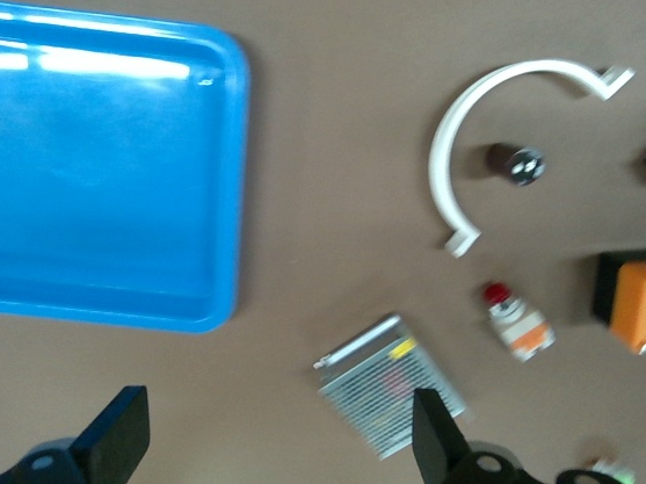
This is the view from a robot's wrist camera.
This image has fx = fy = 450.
Q: which direction does the white curved clip need to be dragged to reach the blue tray located at [89, 142], right or left?
A: left
Q: which vertical way in the frame should the gripper move to line up with the blue tray located at [89, 142]?
A: up
Q: Will the fingertips stop short of the blue tray located at [89, 142] if the gripper is pushed forward 20 in? True or false?
A: false
